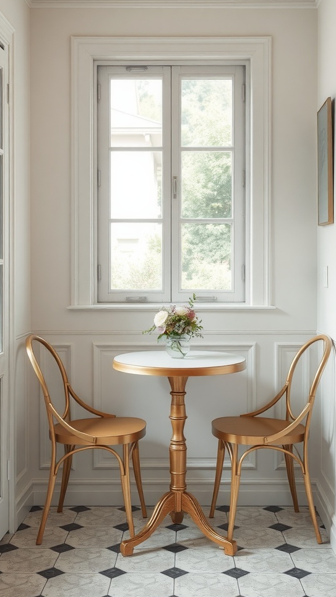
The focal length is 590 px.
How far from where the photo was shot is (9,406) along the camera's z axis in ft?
9.66

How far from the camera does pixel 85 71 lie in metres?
3.26

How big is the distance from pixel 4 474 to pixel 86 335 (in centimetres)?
85

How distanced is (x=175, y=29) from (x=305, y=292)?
162 centimetres

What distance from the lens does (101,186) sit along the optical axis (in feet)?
11.2

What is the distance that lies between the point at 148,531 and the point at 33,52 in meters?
2.57

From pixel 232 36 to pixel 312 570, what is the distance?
271cm

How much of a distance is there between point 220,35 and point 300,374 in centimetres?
193

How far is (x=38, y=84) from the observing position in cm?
327

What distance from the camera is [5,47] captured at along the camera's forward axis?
9.28ft

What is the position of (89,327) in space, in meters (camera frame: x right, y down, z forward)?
(-0.44, 0.16, 3.31)

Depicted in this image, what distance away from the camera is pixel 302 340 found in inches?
130

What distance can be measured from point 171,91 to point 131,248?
923 mm

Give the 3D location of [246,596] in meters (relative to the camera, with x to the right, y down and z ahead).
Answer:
(0.31, 1.18, 2.36)

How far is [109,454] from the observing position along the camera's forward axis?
3.35 m

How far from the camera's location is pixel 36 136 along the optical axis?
327 cm

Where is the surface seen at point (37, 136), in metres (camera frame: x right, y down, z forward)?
(-0.72, -0.90, 3.27)

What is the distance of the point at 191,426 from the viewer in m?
3.34
